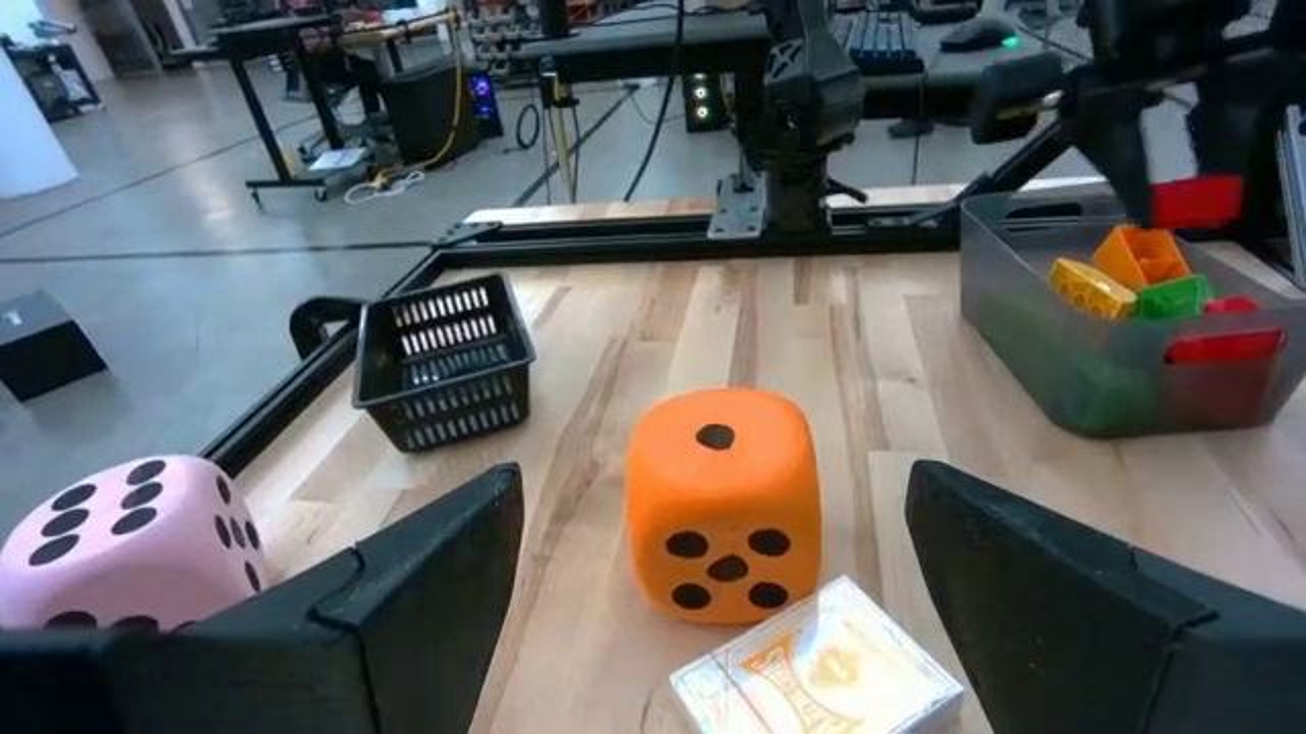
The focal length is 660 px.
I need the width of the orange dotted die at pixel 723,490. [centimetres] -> 7.8 centimetres.
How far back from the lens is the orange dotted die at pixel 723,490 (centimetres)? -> 26.0 centimetres.
